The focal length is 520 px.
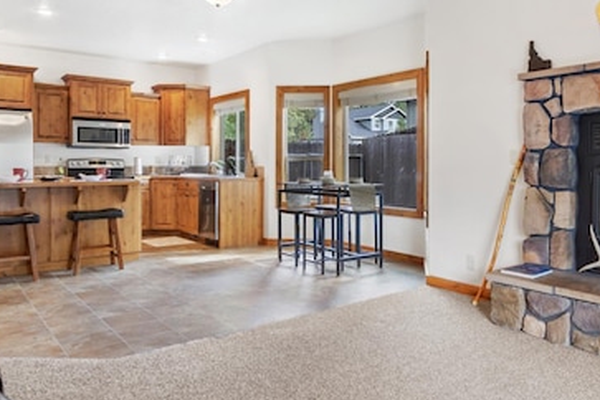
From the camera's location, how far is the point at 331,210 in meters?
5.67

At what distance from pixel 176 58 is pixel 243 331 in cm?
612

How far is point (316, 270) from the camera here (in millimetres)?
5607

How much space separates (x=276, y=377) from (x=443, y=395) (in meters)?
0.88

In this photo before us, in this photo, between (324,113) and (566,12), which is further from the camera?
(324,113)

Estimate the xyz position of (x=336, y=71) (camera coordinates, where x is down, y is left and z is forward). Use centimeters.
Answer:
(-172, -51, 696)

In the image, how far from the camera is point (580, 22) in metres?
3.34

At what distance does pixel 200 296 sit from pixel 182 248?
109 inches

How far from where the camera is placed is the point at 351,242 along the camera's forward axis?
21.9 ft

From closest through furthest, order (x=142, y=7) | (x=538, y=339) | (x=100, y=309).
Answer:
1. (x=538, y=339)
2. (x=100, y=309)
3. (x=142, y=7)

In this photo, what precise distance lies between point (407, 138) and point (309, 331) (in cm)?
327

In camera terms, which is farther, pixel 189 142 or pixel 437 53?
pixel 189 142

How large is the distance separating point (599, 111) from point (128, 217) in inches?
195

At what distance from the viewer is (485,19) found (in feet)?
13.2

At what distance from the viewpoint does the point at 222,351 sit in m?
3.29

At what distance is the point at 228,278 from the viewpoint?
532 centimetres

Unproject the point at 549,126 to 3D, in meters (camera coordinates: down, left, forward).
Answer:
(-0.52, -1.78, 3.50)

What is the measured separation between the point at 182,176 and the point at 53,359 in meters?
5.35

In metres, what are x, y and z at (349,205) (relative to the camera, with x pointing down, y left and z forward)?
(0.06, -0.56, 5.68)

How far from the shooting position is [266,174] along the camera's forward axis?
24.5 feet

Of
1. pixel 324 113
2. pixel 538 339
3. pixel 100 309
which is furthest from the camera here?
pixel 324 113

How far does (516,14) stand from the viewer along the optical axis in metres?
3.77

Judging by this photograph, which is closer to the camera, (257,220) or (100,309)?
(100,309)
